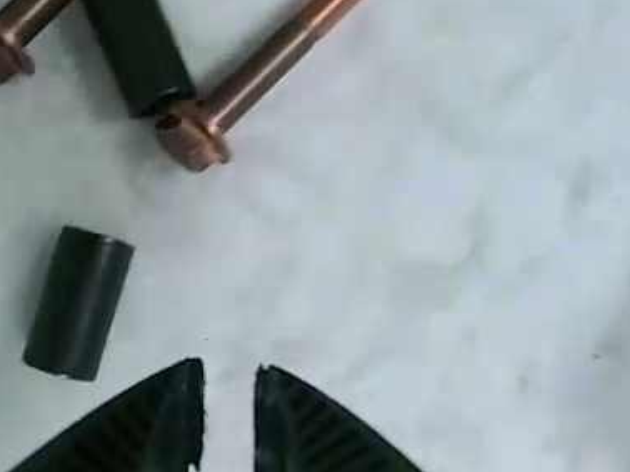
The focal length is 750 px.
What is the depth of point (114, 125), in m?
0.184
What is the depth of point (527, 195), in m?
0.193
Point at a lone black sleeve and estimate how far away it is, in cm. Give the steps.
Location: (80, 301)
Endpoints: (57, 374), (98, 235)
Apparent size = √((98 - 57)² + (374 - 235)²) = 145 px
Real size ≈ 3.2 cm
Distance = focal length · real size / apparent size = 750 · 3.2 / 145 = 16.6 cm
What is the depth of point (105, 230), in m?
0.183
